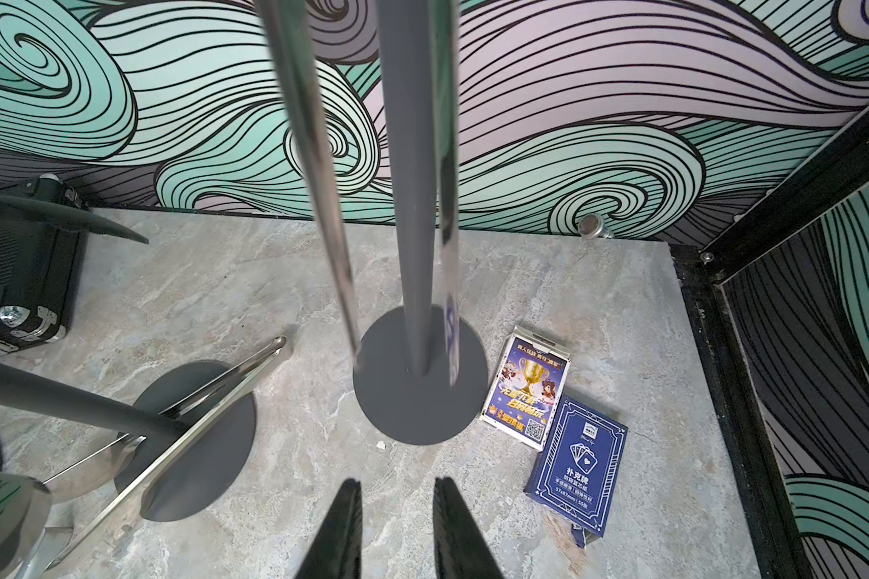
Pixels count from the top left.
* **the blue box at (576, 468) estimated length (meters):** 0.09
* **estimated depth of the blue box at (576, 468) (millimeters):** 301
